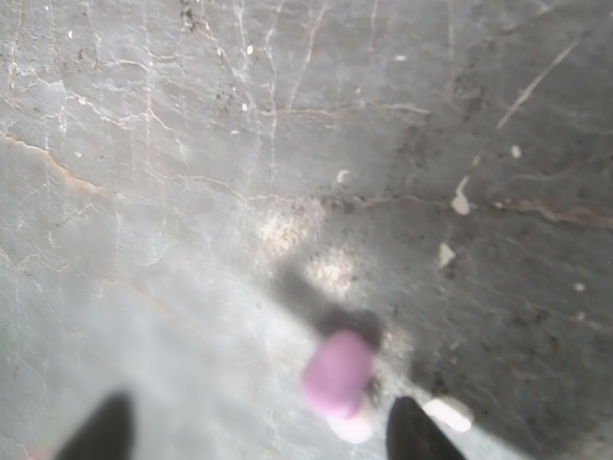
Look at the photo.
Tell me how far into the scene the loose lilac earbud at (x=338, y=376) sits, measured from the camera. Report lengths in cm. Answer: ~11.0 centimetres
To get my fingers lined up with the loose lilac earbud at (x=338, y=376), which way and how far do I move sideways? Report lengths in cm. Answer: Right 1.9 centimetres
